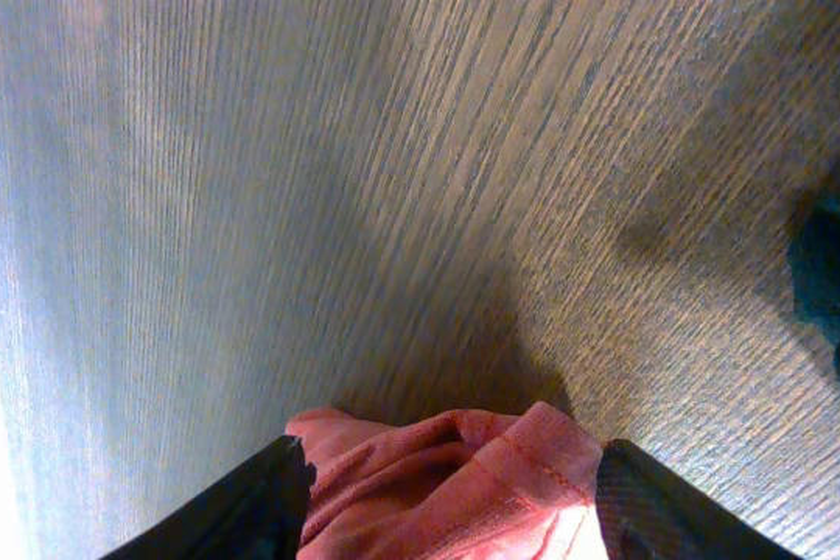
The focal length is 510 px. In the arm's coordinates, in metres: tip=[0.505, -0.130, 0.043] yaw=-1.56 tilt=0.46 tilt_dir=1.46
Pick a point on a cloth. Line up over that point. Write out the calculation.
Cloth: at (464, 484)
Spot straight below the gripper: (461, 448)
Gap right in the image ≈ 0.003 m
Gap up in the image ≈ -0.004 m
Image right, in the arm's axes = (cos(yaw), sin(yaw)) = (cos(-1.56), sin(-1.56)) = (0.011, -1.000)
Image up, in the arm's axes = (-sin(yaw), cos(yaw)) = (1.000, 0.011)
Move = gap right × image right + gap up × image up = 0.003 × (0.011, -1.000) + (-0.004) × (1.000, 0.011) = (-0.004, -0.003) m
New position = tip + move = (0.505, -0.130) + (-0.004, -0.003) = (0.501, -0.133) m
Length of the move = √((-0.004)² + (-0.003)²) = 0.005 m
Lined up to begin with (within 0.02 m)? 0.005 < 0.02, so yes
